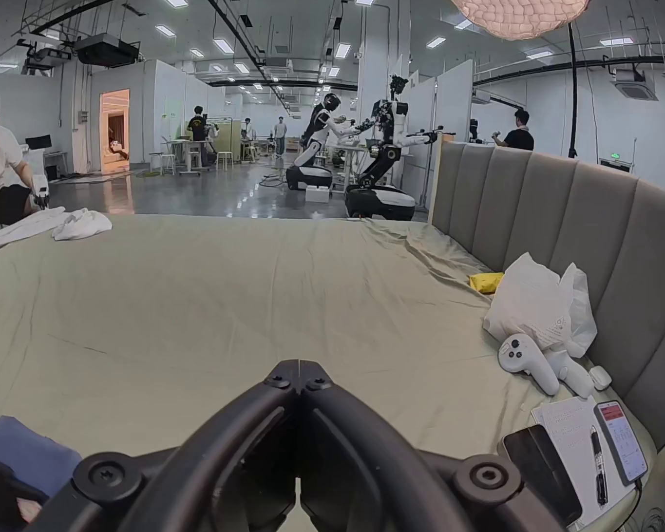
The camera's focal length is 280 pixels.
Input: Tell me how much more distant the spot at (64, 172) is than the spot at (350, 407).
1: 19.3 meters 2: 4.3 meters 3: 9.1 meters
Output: 2
